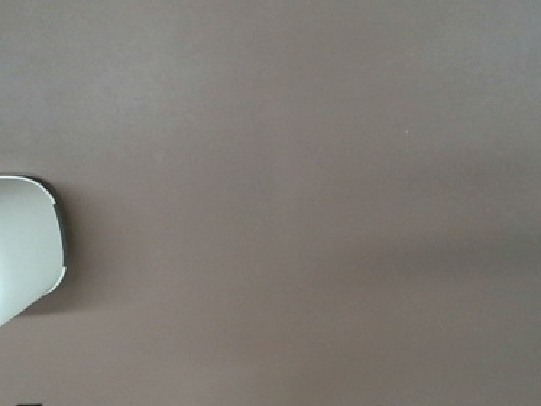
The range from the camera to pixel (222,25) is 57.5 centimetres.
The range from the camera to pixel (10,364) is 63.1 centimetres.
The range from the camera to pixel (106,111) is 58.8 centimetres.
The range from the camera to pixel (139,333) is 62.4 centimetres.
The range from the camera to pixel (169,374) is 63.1 centimetres.
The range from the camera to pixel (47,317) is 62.2 centimetres.
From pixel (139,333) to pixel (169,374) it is 6.1 centimetres.
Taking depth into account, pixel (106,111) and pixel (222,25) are 15.0 centimetres apart.
